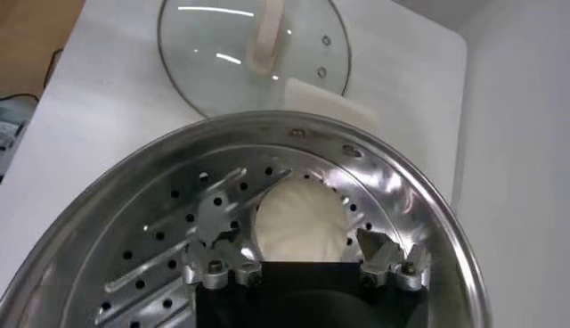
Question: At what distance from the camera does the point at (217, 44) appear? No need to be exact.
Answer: about 414mm

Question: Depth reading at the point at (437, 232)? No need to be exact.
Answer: about 210mm

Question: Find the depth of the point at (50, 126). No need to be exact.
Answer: about 346mm

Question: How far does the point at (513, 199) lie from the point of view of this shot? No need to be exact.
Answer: about 396mm

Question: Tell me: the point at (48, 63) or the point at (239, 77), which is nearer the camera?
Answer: the point at (239, 77)

